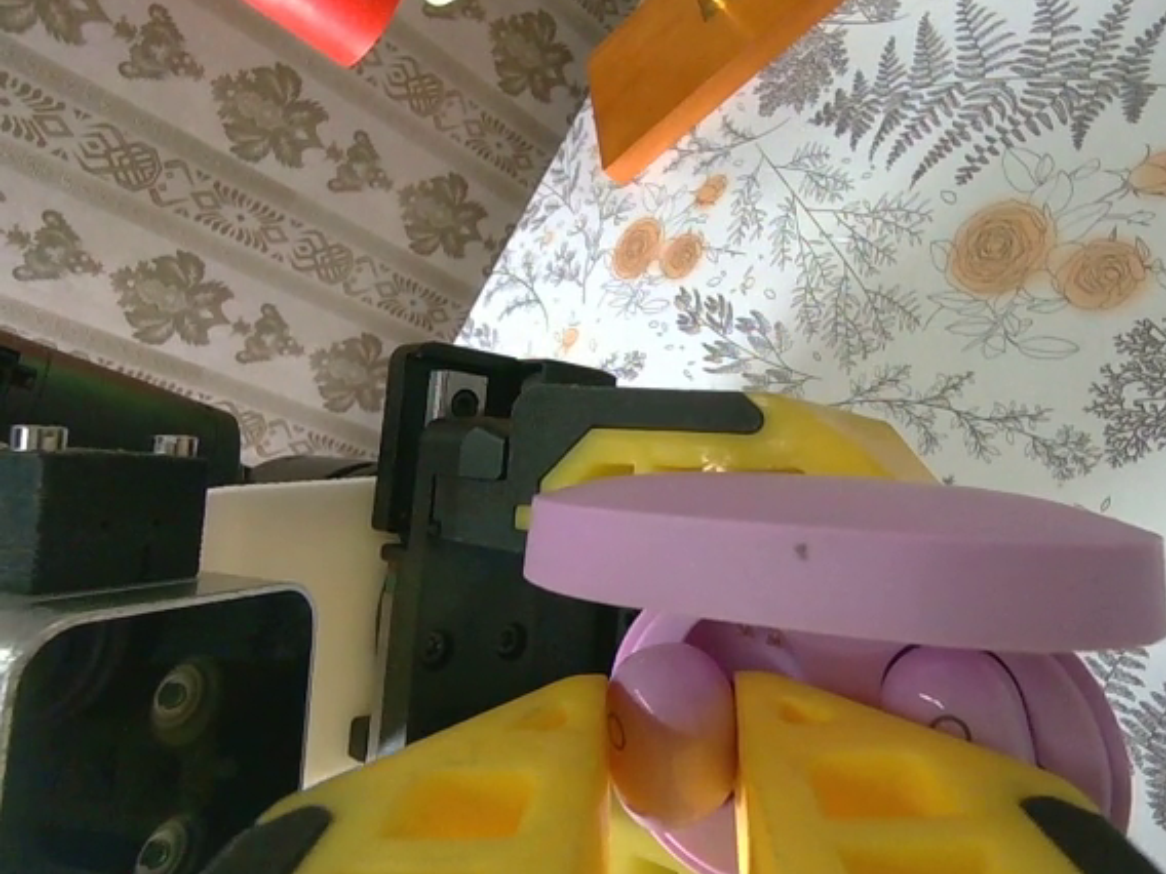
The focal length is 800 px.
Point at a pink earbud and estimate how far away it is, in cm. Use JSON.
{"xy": [670, 723], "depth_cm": 8.4}
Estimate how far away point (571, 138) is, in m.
0.564
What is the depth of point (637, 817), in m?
0.089
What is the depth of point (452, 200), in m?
0.625
